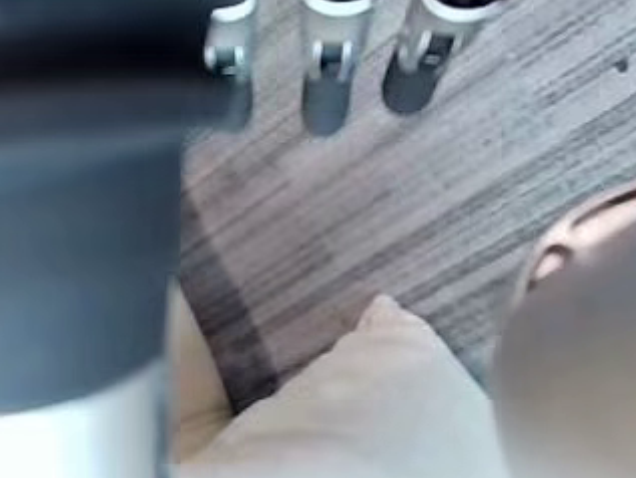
Operator: Can you tell me whether the spot at (418, 312) or the spot at (450, 45) is closer to the camera?
Robot: the spot at (450, 45)
Operator: Camera distance of the spot at (55, 33) (mm)?
Robot: 48 millimeters
Operator: Calculate the distance from the spot at (149, 89) to the spot at (450, 45). (in mm)
Robot: 114 millimeters
Operator: What's the depth of the spot at (149, 89) in this frame (mm)?
Robot: 54 millimeters
